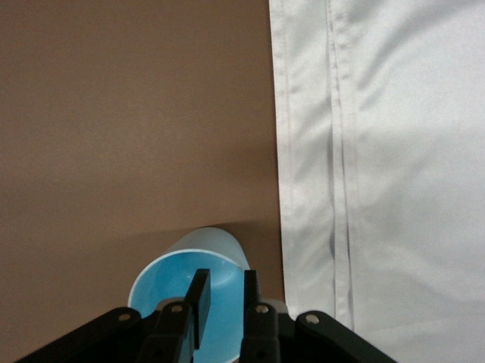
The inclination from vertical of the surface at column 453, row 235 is 90 degrees.
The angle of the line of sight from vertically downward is 7 degrees.
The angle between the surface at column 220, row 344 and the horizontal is 87 degrees.
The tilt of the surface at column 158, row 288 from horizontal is 87 degrees.
